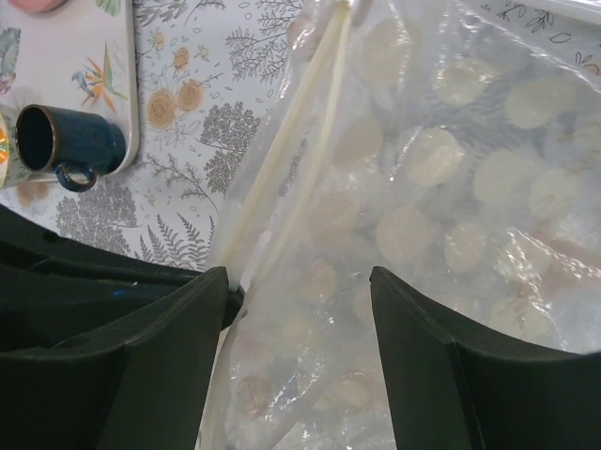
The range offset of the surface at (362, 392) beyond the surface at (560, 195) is 72 millimeters.
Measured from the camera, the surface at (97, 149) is 367 millimeters away.
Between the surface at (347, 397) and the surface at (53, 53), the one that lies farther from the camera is the surface at (53, 53).
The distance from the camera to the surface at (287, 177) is 327 millimeters.
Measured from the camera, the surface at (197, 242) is 373 millimeters away.
